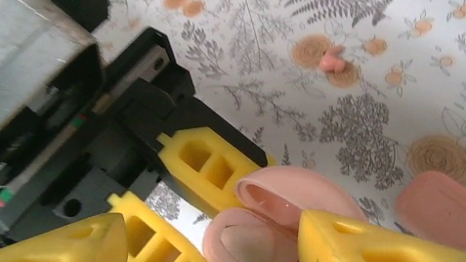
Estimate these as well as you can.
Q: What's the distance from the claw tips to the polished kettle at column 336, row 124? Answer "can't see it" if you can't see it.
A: can't see it
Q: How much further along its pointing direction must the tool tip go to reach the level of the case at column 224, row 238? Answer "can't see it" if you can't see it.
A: ~0.016 m
